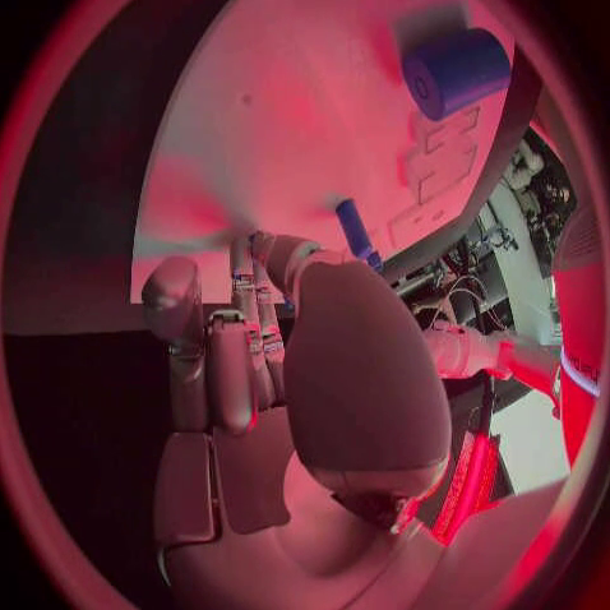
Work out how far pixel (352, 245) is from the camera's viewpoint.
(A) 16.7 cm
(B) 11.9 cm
B
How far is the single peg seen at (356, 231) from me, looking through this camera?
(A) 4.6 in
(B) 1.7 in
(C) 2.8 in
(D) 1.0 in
A
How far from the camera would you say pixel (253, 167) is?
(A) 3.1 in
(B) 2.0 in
A
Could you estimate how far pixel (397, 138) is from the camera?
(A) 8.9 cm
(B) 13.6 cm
A
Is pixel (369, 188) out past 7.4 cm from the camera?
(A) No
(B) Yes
B
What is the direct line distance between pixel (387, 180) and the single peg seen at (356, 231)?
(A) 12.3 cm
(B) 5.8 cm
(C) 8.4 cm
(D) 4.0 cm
B
